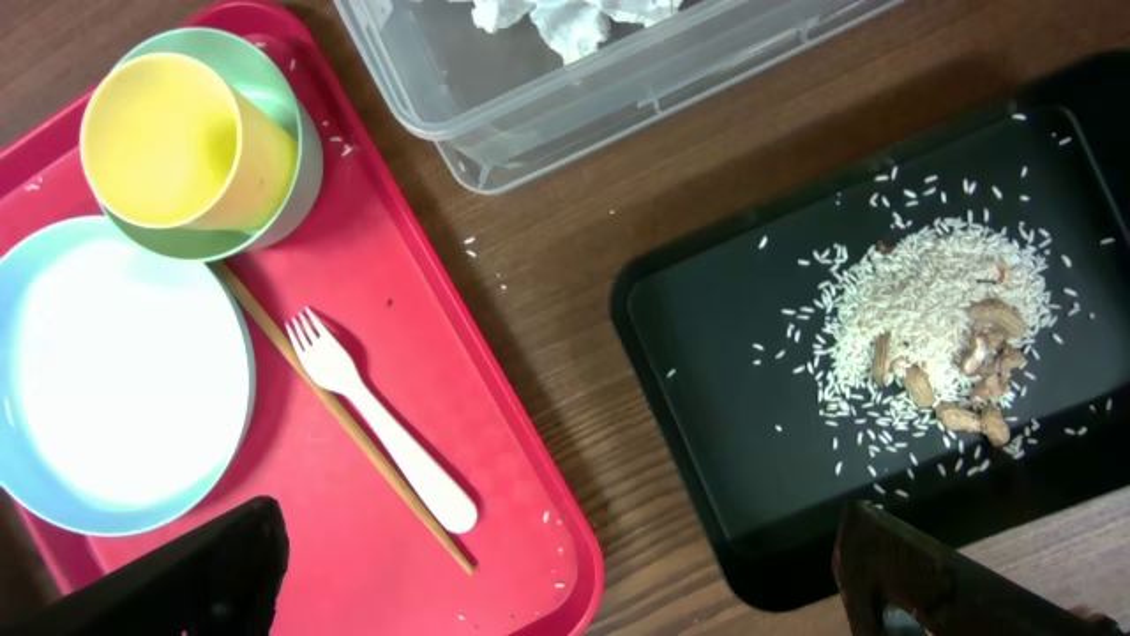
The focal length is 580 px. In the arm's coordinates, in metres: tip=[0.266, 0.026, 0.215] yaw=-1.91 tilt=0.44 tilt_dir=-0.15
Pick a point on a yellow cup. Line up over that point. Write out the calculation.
Yellow cup: pixel (189, 158)
Going straight down, the gripper lands at: (595, 379)
Gap right in the picture ≈ -0.196 m
Gap up in the picture ≈ 0.110 m
Picture right, in the arm's axes = (cos(yaw), sin(yaw)) = (cos(-1.91), sin(-1.91)) = (-0.333, -0.943)
Picture up, in the arm's axes = (-sin(yaw), cos(yaw)) = (0.943, -0.333)
Move = gap right × picture right + gap up × picture up = -0.196 × (-0.333, -0.943) + 0.110 × (0.943, -0.333) = (0.169, 0.148) m
New position = tip + move = (0.266, 0.026) + (0.169, 0.148) = (0.435, 0.174) m
Distance to move = √(0.169² + 0.148²) = 0.225 m
Lined up already (within 0.02 m)? 0.225 ≥ 0.02, so no
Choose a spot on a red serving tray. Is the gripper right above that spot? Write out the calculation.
Red serving tray: pixel (375, 582)
Going straight down, the gripper lands at: (595, 379)
Gap right in the picture ≈ -0.126 m
Gap up in the picture ≈ -0.120 m
Picture right, in the arm's axes = (cos(yaw), sin(yaw)) = (cos(-1.91), sin(-1.91)) = (-0.333, -0.943)
Picture up, in the arm's axes = (-sin(yaw), cos(yaw)) = (0.943, -0.333)
Move = gap right × picture right + gap up × picture up = -0.126 × (-0.333, -0.943) + (-0.120) × (0.943, -0.333) = (-0.071, 0.159) m
New position = tip + move = (0.266, 0.026) + (-0.071, 0.159) = (0.195, 0.185) m
Distance to move = √((-0.071)² + 0.159²) = 0.174 m
Lined up (within 0.02 m)? 0.174 ≥ 0.02, so no
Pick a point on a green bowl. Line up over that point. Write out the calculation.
Green bowl: pixel (221, 50)
Going straight down, the gripper lands at: (595, 379)
Gap right in the picture ≈ -0.189 m
Gap up in the picture ≈ 0.168 m
Picture right, in the arm's axes = (cos(yaw), sin(yaw)) = (cos(-1.91), sin(-1.91)) = (-0.333, -0.943)
Picture up, in the arm's axes = (-sin(yaw), cos(yaw)) = (0.943, -0.333)
Move = gap right × picture right + gap up × picture up = -0.189 × (-0.333, -0.943) + 0.168 × (0.943, -0.333) = (0.221, 0.122) m
New position = tip + move = (0.266, 0.026) + (0.221, 0.122) = (0.487, 0.148) m
Distance to move = √(0.221² + 0.122²) = 0.252 m
Lined up already (within 0.02 m)? 0.252 ≥ 0.02, so no
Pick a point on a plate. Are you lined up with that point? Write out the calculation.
Plate: pixel (128, 361)
Going straight down, the gripper lands at: (595, 379)
Gap right in the picture ≈ -0.282 m
Gap up in the picture ≈ 0.006 m
Picture right, in the arm's axes = (cos(yaw), sin(yaw)) = (cos(-1.91), sin(-1.91)) = (-0.333, -0.943)
Picture up, in the arm's axes = (-sin(yaw), cos(yaw)) = (0.943, -0.333)
Move = gap right × picture right + gap up × picture up = -0.282 × (-0.333, -0.943) + 0.006 × (0.943, -0.333) = (0.100, 0.264) m
New position = tip + move = (0.266, 0.026) + (0.100, 0.264) = (0.366, 0.290) m
Distance to move = √(0.100² + 0.264²) = 0.282 m
Lined up (within 0.02 m)? 0.282 ≥ 0.02, so no
